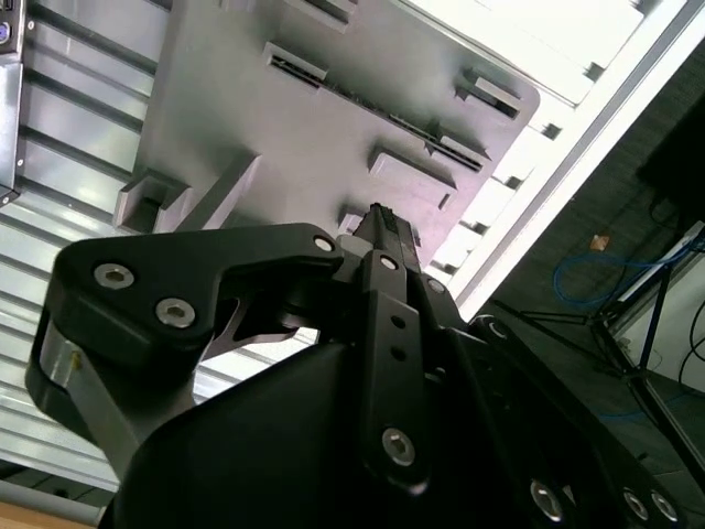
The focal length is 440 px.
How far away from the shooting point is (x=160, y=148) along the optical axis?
28.9cm

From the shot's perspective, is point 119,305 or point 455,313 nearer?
point 119,305

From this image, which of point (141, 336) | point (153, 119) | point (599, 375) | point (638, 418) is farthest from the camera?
point (638, 418)

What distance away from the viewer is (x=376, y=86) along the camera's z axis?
262 mm

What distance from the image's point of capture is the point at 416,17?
0.243 m

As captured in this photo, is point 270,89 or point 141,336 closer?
point 141,336

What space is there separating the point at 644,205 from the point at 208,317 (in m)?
1.359

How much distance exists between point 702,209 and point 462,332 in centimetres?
116.3

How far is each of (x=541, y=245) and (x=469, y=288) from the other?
996 mm

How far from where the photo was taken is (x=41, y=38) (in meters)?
0.262

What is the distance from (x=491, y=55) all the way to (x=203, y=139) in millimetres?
186

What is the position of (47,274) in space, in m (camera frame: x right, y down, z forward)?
(-0.250, 0.012, 0.355)

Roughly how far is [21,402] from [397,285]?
0.489 meters

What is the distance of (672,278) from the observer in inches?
44.77

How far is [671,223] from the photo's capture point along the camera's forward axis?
1182mm

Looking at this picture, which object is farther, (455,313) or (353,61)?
(353,61)

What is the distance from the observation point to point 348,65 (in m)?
0.256

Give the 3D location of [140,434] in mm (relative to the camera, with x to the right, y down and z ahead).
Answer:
(-32, 27, 66)

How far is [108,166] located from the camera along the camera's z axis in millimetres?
304

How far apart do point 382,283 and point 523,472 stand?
0.055 meters

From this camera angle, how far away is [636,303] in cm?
119.8

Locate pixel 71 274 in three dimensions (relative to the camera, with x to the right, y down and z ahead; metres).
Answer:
(-0.047, 0.002, 0.072)

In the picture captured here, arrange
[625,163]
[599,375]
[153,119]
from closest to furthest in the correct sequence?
[153,119] < [625,163] < [599,375]
